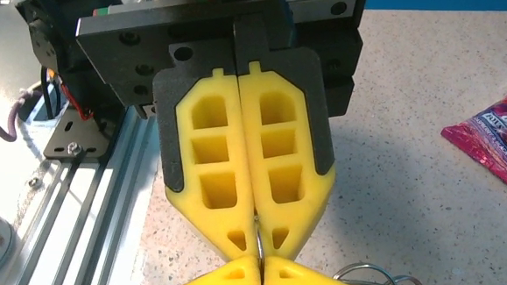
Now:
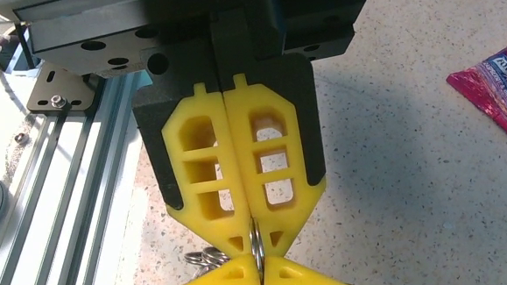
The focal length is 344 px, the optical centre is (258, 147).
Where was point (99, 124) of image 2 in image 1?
[111, 170]
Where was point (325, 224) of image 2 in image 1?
[334, 269]
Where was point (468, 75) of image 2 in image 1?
[461, 129]
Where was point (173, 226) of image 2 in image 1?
[181, 271]
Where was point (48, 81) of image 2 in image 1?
[66, 130]
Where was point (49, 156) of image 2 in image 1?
[60, 201]
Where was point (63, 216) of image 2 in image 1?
[69, 259]
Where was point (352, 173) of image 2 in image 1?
[358, 219]
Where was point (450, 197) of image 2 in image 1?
[456, 243]
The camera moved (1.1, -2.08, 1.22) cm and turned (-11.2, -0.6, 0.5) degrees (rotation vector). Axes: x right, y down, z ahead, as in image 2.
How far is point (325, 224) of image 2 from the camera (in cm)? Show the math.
Same point in image 1: (334, 269)
Lens distortion: small
Without the rotation = (334, 269) rotated by (11.2, 0.6, -0.5) degrees = (335, 197)
Shift in y = 197 − 224 = -27 px
Pixels from centre = 197 − 147 = 50 px
Depth = (focal length × move down − pixels from centre × move ahead) / shift = (344 × (-2.08) − 50 × 1.22) / (-27) = (-715.52 − 61) / (-27) = -776.52 / (-27) = 28.8 cm
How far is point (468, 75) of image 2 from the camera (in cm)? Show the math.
Same point in image 1: (461, 129)
Lens distortion: small
Without the rotation = (461, 129) rotated by (11.2, 0.6, -0.5) degrees = (472, 58)
Shift in y = 58 − 75 = -17 px
Pixels from centre = 58 − 147 = -89 px
Depth = (focal length × move down − pixels from centre × move ahead) / shift = (344 × (-2.08) − (-89) × 1.22) / (-17) = (-715.52 − (-108.58)) / (-17) = -606.94 / (-17) = 35.7 cm
